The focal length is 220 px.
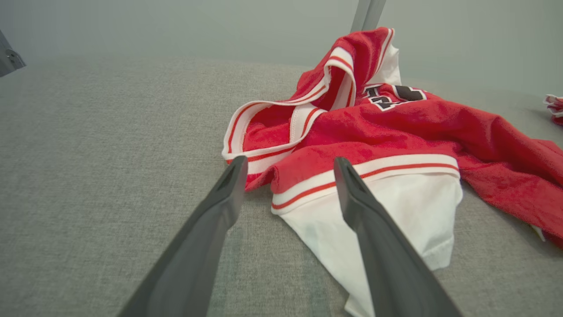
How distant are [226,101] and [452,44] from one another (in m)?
0.747

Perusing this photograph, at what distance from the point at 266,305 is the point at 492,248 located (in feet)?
0.556

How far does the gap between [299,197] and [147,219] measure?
0.340 feet

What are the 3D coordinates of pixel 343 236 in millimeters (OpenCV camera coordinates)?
(41, 56, 139)

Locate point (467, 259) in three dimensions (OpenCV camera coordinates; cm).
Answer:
(13.1, 7.7, 14.4)

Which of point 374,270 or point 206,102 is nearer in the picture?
point 374,270

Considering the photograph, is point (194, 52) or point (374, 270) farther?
point (194, 52)

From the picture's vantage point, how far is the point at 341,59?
17.3 cm

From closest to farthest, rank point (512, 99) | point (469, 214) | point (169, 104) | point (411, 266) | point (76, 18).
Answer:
point (411, 266), point (469, 214), point (169, 104), point (512, 99), point (76, 18)

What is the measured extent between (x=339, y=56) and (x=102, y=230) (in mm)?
210

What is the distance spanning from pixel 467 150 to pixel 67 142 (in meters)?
0.356

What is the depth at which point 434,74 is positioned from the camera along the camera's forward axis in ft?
2.278

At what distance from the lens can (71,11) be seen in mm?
524

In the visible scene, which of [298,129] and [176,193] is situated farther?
[298,129]

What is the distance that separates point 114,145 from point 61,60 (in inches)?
9.72

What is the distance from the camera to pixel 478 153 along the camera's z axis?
0.609ft

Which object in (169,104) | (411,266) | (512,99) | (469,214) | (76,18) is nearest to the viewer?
(411,266)

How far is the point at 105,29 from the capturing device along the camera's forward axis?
1.835ft

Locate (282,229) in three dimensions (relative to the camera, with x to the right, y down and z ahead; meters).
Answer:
(0.001, 0.053, 0.145)

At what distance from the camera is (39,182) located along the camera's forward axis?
0.151 meters

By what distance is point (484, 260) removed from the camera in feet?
0.476

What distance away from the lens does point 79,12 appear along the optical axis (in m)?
0.528

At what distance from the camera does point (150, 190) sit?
6.09 inches
